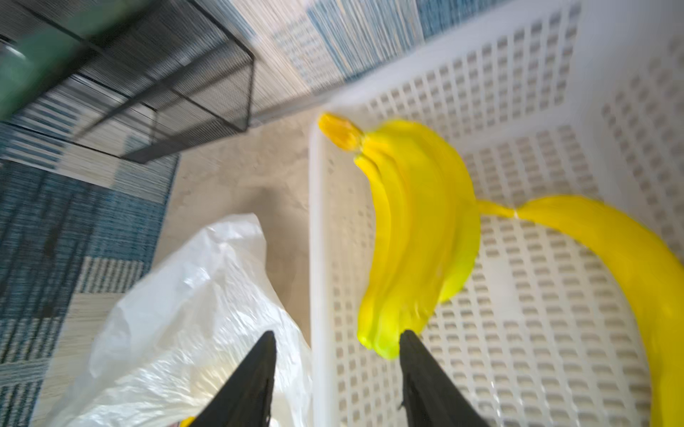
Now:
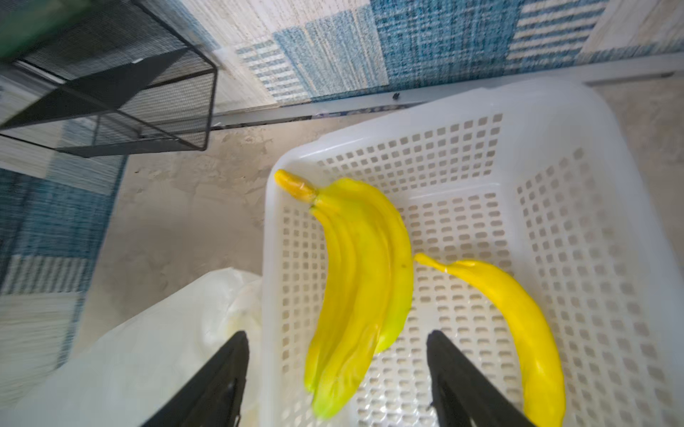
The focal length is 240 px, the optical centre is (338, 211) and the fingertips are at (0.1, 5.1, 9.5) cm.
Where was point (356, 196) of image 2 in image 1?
[407, 133]
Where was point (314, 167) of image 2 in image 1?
[357, 114]
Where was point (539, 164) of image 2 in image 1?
[632, 64]
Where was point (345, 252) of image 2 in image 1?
[396, 196]
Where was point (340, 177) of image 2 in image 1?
[385, 122]
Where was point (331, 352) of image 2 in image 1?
[391, 288]
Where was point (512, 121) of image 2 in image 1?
[591, 14]
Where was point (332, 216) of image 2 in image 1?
[380, 163]
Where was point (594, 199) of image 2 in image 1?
out of view
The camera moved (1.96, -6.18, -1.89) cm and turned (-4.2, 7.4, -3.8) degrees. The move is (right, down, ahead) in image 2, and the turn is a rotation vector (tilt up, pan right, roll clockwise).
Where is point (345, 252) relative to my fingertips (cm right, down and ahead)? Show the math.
Match in image 1: (396, 196)
Lens distortion: small
Without the rotation = (396, 196) rotated by (4.2, -7.4, 3.8) degrees = (366, 182)
Disparity in y = 182 - 252 = -70 px
Pixels from centre = 182 - 211 = -29 px
Depth = (focal length · move down - pixels from centre · move ahead) / disparity = (240 · (-6.18) - (-29) · (-1.89)) / (-70) = (-1483.2 - 54.81) / (-70) = -1538.01 / (-70) = 22.0 cm
Right of the camera ≈ 0.7 cm
Down from the camera ≈ 3.5 cm
Offset = (right, down, depth) - fingertips = (0.7, 3.5, 22.0) - (0.1, 5.1, 9.5) = (0.6, -1.6, 12.5) cm
Between the fingers? no
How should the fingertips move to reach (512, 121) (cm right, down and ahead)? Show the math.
Match in image 1: (591, 14)
Lens distortion: small
Without the rotation = (591, 14) rotated by (4.2, -7.4, 3.8) degrees = (557, 25)
Disparity in y = 25 - 121 = -96 px
Pixels from centre = 25 - 211 = -186 px
Depth = (focal length · move down - pixels from centre · move ahead) / disparity = (240 · (-6.18) - (-186) · (-1.89)) / (-96) = (-1483.2 - 351.54) / (-96) = -1834.74 / (-96) = 19.1 cm
Right of the camera ≈ 13.9 cm
Down from the camera ≈ -6.7 cm
Offset = (right, down, depth) - fingertips = (13.9, -6.7, 19.1) - (0.1, 5.1, 9.5) = (13.8, -11.8, 9.6) cm
Between the fingers? no
